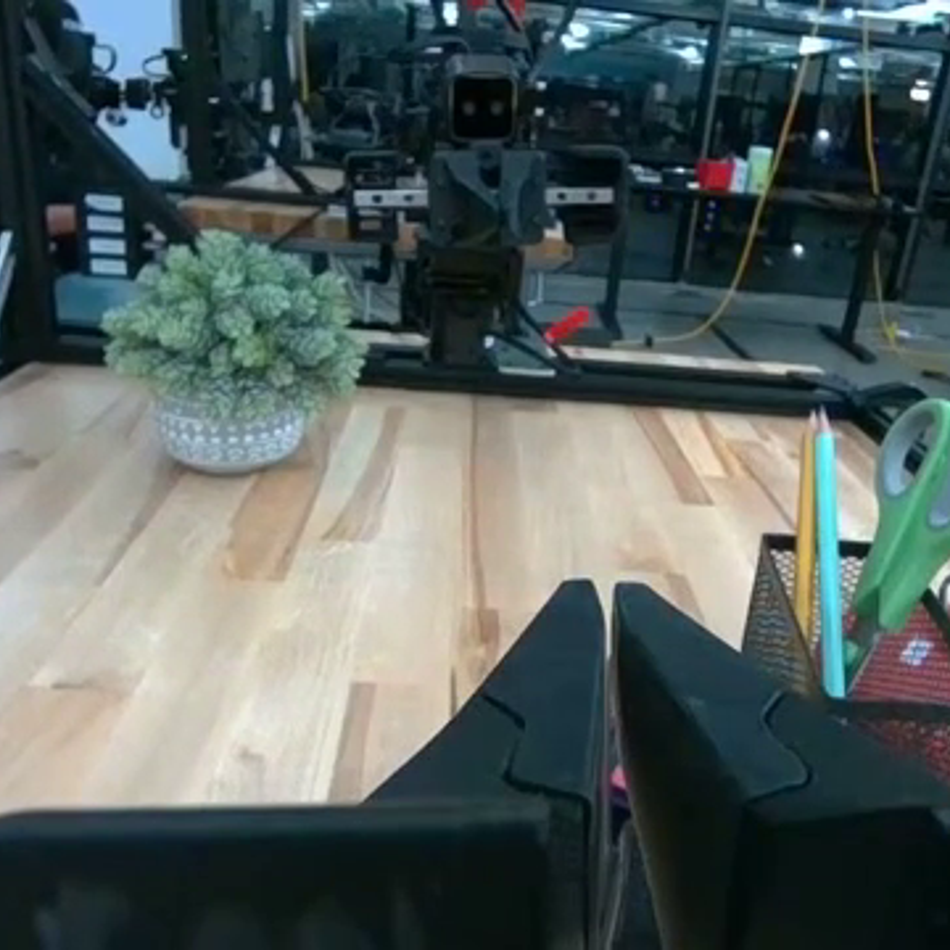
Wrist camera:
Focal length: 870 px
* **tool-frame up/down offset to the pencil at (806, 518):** Down: 7 cm.
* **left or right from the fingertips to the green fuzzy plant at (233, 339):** Left.
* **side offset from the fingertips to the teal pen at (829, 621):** Right: 9 cm.
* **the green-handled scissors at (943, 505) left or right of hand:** Right.
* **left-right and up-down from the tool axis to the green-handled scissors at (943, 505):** Right: 13 cm / down: 6 cm.
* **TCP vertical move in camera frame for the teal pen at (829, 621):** Down.
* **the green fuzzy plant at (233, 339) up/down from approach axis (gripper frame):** Down: 5 cm.
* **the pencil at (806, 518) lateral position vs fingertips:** Right: 9 cm.
